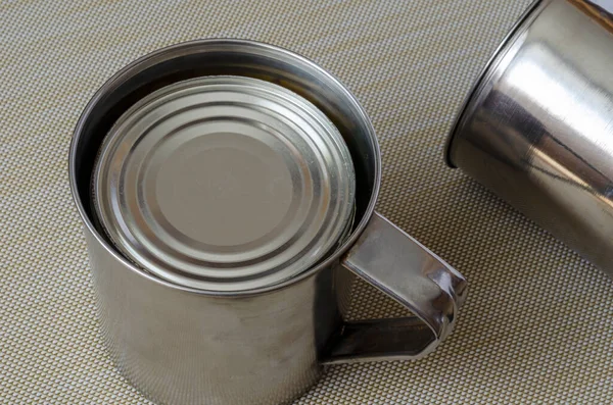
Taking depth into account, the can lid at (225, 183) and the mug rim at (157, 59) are 0.043 m apart.
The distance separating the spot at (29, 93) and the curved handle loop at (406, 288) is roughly 0.176 m.
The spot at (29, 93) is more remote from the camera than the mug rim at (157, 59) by 0.079 m.
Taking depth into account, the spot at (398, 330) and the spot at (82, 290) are 0.106 m apart.
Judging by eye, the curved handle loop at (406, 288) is 0.378 m from the camera.
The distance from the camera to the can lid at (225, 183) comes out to 0.396 m.
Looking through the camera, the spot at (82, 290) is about 0.449 m away.
